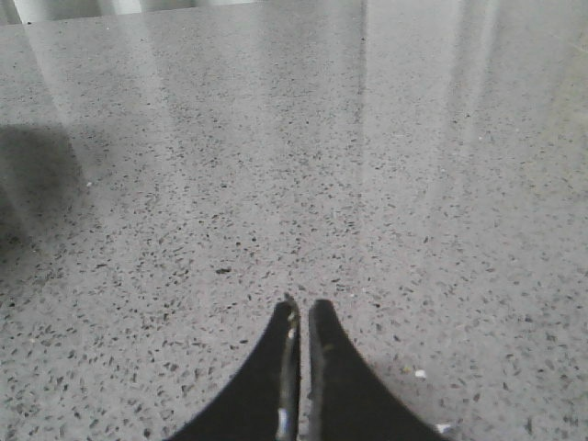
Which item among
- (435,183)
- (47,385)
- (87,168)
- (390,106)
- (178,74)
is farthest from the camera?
(178,74)

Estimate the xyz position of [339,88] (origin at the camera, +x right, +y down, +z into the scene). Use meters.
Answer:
(0.032, -0.094, 0.348)

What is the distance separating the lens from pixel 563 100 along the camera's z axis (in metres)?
0.30

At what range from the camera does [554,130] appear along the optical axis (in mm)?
274

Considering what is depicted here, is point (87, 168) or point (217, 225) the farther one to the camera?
point (87, 168)

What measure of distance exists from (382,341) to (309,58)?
30.9 centimetres

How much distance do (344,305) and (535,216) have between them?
104 mm

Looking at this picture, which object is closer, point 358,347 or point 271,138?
point 358,347

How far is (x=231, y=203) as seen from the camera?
0.23m

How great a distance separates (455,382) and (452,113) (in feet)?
0.67

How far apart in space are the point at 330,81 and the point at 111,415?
0.29 metres

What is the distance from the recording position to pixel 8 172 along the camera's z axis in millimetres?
272

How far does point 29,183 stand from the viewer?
260 millimetres

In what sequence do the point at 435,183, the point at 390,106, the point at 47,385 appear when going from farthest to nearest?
the point at 390,106
the point at 435,183
the point at 47,385

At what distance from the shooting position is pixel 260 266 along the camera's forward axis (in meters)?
0.19

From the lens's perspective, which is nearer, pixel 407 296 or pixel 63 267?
pixel 407 296

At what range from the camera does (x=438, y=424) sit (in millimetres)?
135

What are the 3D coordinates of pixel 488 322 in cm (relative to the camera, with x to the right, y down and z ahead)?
(6.9, 4.0, 16.3)

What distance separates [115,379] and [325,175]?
145 millimetres

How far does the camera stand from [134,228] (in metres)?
0.22

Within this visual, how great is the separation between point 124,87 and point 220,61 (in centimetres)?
9.0

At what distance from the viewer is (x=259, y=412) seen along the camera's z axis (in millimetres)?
69

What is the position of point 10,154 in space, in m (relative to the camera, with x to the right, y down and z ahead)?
(-0.183, -0.036, 0.289)
